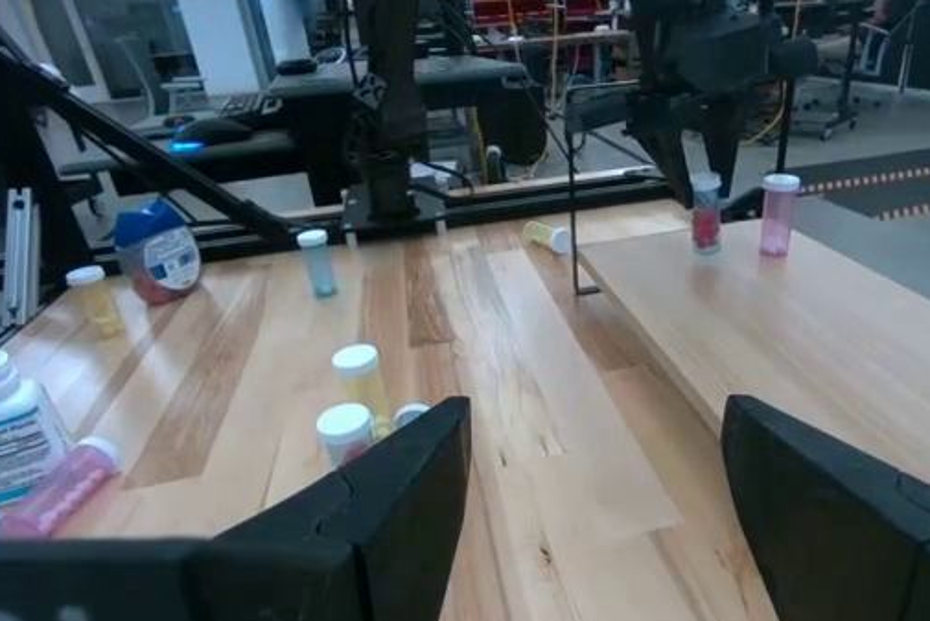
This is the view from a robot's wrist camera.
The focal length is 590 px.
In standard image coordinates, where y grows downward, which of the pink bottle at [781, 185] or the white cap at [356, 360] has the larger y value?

the white cap

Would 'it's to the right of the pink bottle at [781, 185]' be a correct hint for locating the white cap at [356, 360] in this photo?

no

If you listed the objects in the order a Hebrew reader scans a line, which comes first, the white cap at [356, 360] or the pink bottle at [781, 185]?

the pink bottle

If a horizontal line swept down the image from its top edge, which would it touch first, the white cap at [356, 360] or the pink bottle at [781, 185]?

the pink bottle

